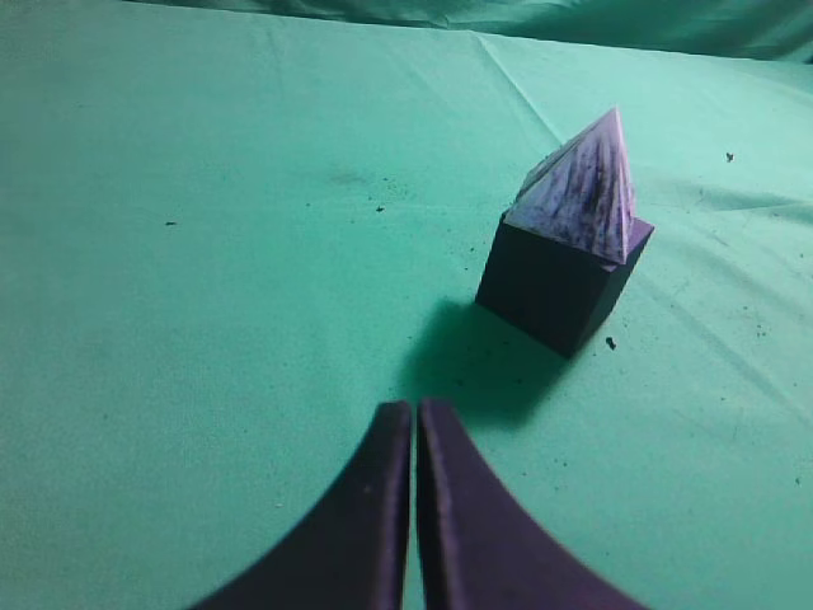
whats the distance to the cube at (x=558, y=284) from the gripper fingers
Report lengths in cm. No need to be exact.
17 centimetres
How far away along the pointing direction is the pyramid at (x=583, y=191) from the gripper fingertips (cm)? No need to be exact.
16 centimetres
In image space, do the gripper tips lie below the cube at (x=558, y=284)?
yes
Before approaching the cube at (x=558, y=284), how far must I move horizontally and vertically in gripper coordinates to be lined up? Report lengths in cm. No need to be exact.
6 centimetres to the right / 3 centimetres down
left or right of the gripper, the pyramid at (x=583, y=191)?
right
